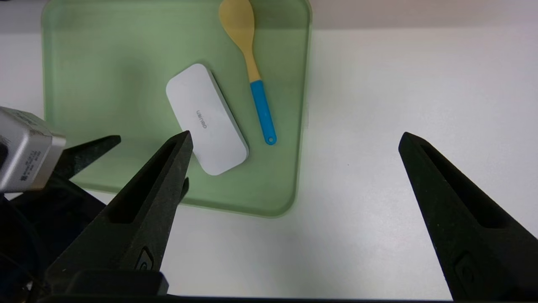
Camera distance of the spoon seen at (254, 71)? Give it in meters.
0.324 meters
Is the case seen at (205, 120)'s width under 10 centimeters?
yes
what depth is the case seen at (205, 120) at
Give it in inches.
12.6 inches
